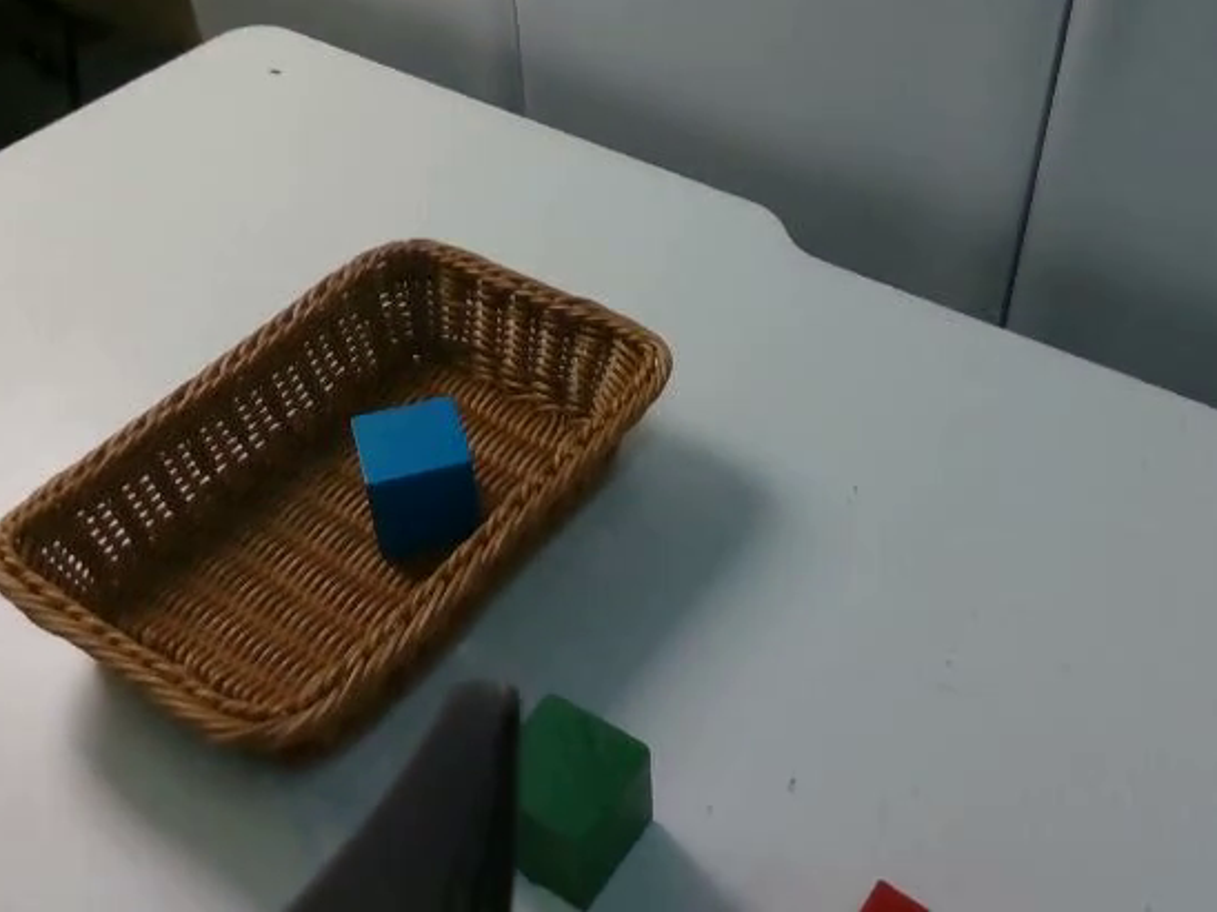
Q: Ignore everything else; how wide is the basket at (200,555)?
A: 18.0cm.
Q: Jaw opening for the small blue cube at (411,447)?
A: 4.9cm.
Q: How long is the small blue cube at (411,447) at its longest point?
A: 7.0cm.
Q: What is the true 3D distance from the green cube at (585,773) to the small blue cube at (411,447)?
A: 18.5cm.
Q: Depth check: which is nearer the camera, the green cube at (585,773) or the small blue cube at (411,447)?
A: The green cube.
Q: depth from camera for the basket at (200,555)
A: 66.0cm.
